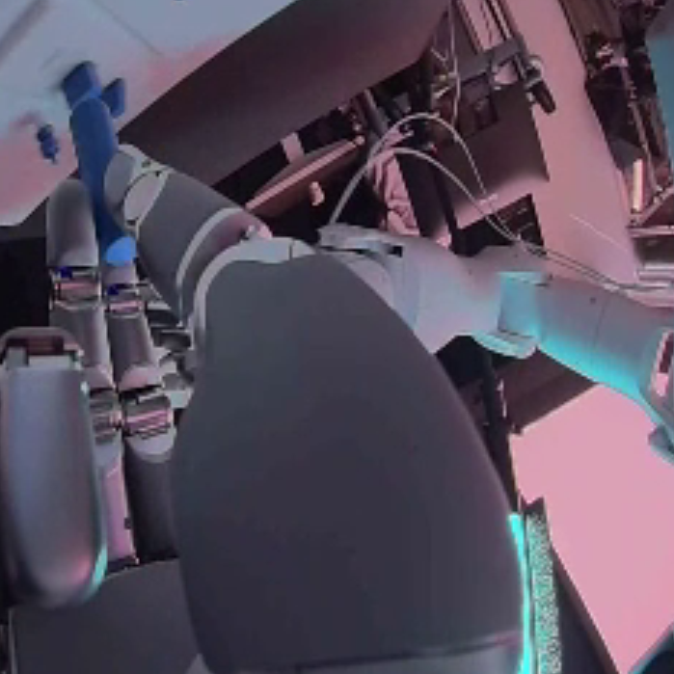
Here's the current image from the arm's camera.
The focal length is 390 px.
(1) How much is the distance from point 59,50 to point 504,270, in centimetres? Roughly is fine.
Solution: 51 cm.
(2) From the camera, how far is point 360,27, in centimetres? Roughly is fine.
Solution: 40 cm.
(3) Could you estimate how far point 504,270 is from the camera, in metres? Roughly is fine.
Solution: 0.50 m.
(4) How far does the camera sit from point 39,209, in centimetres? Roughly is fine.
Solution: 32 cm.
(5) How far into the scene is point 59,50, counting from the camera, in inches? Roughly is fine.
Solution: 6 in.
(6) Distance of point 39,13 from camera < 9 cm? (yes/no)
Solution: No.
